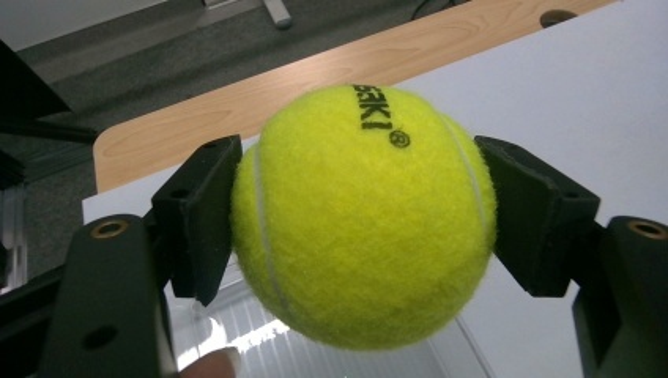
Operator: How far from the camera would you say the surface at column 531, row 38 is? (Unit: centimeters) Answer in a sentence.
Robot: The distance from the camera to the surface at column 531, row 38 is 36.7 cm.
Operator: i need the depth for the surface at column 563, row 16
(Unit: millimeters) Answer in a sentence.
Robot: Seen from the camera, the surface at column 563, row 16 lies at a depth of 417 mm.
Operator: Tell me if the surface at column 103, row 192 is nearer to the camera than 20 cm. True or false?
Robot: False.
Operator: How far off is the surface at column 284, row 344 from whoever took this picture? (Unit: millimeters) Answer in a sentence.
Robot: The surface at column 284, row 344 is at a depth of 236 mm.
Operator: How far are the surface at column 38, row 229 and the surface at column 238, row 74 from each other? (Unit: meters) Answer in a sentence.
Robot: The distance separating the surface at column 38, row 229 and the surface at column 238, row 74 is roughly 0.842 m.
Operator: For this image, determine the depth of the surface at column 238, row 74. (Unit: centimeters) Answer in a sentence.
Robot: Seen from the camera, the surface at column 238, row 74 lies at a depth of 132.5 cm.
